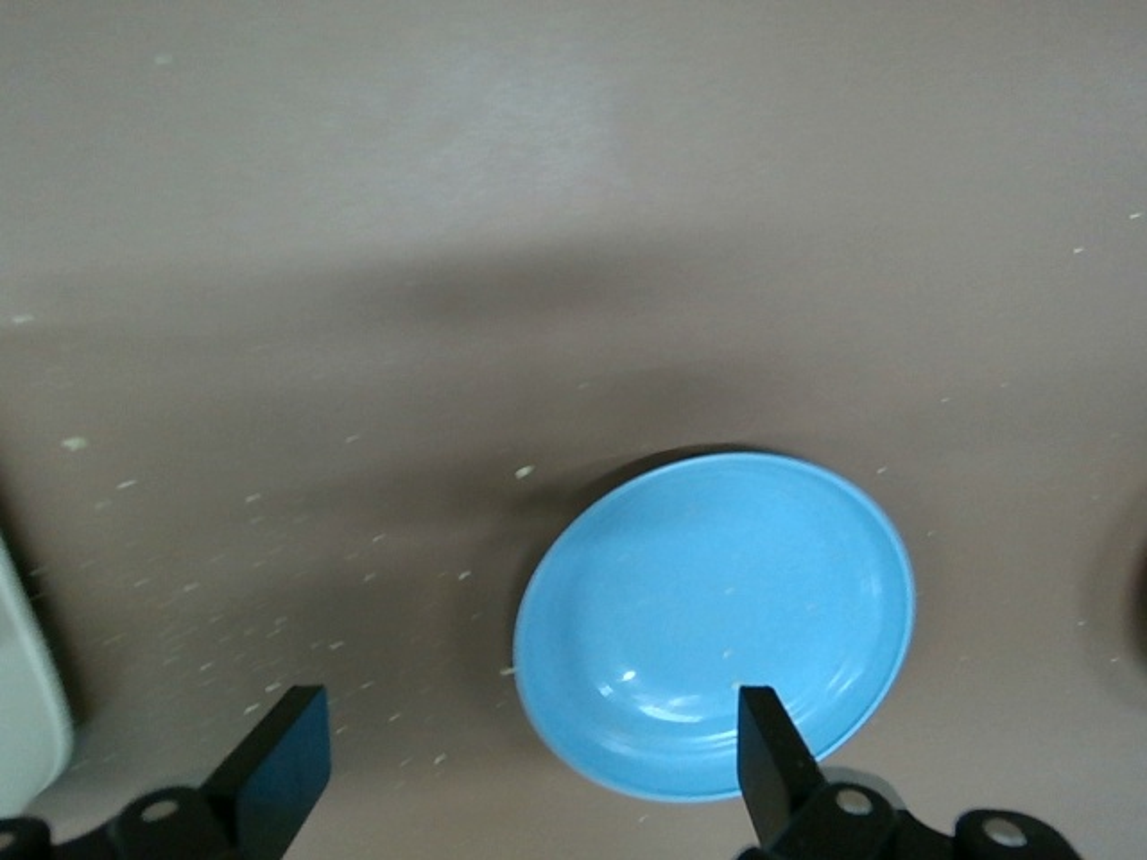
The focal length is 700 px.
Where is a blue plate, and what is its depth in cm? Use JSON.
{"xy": [719, 619], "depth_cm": 35.7}
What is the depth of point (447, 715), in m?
0.369
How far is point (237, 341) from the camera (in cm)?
29.7
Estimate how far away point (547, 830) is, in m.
0.400
